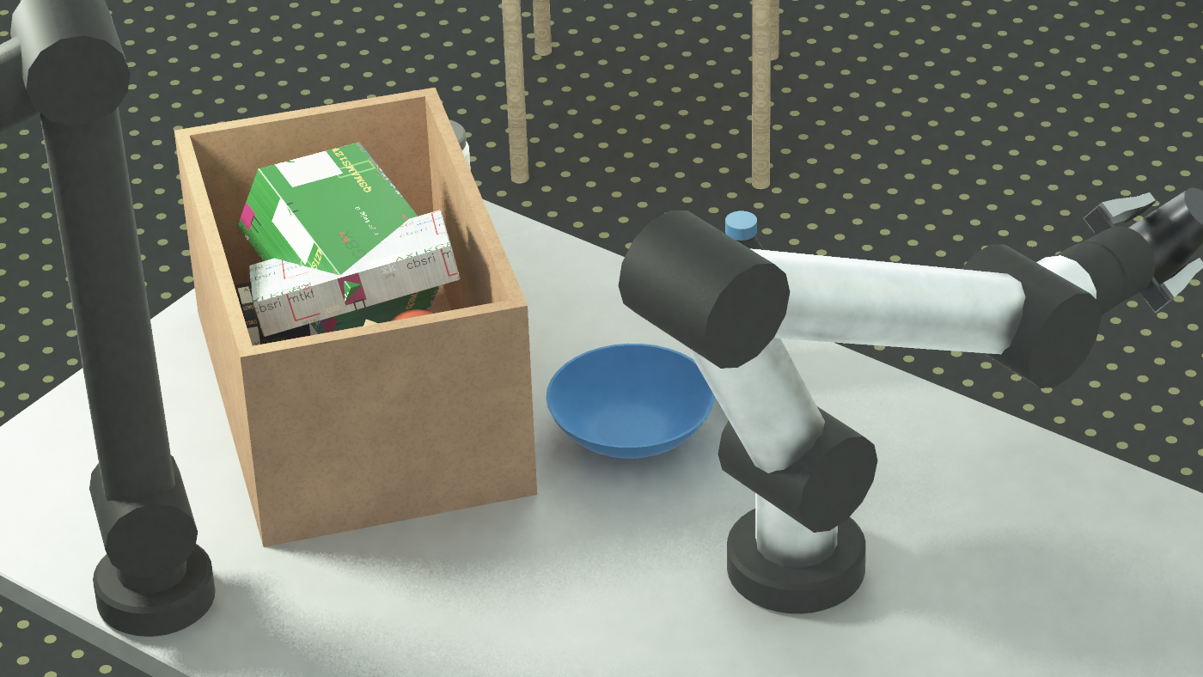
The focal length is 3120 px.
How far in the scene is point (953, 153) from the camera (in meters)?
4.958

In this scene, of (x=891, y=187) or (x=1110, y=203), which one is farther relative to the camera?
(x=891, y=187)

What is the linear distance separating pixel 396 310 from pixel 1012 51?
245.8cm

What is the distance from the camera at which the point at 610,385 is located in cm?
303.2

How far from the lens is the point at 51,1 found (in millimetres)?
2459

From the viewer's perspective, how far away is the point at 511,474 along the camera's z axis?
2.902 metres

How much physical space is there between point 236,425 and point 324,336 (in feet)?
0.682

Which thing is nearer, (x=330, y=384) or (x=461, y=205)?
(x=330, y=384)

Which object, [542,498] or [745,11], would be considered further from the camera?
[745,11]

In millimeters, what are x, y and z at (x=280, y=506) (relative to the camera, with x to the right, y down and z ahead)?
(-293, 153, 2852)

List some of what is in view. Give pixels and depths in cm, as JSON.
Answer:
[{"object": "bowl", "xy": [630, 399], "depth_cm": 302.8}, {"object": "cup", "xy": [1174, 232], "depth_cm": 297.5}]

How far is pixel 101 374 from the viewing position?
2.629 metres

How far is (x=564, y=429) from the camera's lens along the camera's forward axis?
293.4 cm

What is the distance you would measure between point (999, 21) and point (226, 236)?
96.10 inches

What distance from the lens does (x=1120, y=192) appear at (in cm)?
485.9

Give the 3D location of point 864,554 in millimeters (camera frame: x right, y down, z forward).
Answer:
(235, 193, 2796)

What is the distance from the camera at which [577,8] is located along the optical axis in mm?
5345

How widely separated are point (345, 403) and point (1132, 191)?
2.330m
